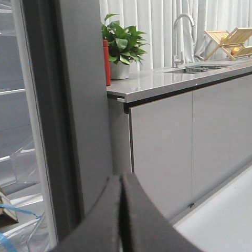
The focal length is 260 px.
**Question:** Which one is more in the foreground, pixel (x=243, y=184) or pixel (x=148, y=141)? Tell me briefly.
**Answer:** Looks like pixel (x=148, y=141).

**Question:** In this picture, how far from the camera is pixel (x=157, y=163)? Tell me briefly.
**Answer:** Roughly 1.36 metres from the viewpoint.

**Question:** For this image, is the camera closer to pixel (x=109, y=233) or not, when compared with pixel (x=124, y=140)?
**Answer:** yes

